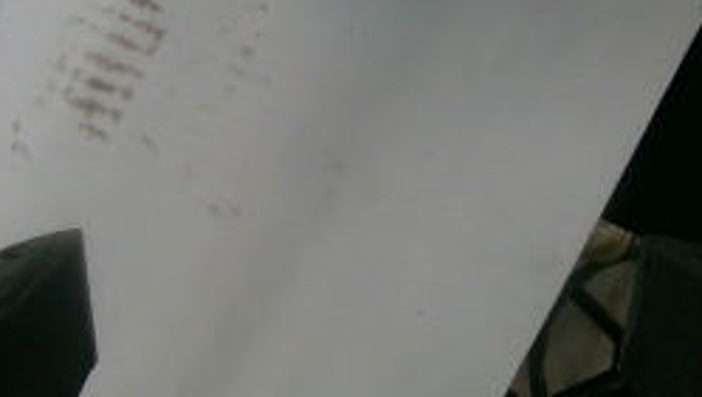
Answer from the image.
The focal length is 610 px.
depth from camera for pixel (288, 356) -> Roughly 28.8 cm.
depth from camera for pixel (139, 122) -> Roughly 28.5 cm.
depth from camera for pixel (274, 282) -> Roughly 28.8 cm.
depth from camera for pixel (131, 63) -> Roughly 28.5 cm.
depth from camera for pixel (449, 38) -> Roughly 29.9 cm.
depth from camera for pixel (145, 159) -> Roughly 28.5 cm.
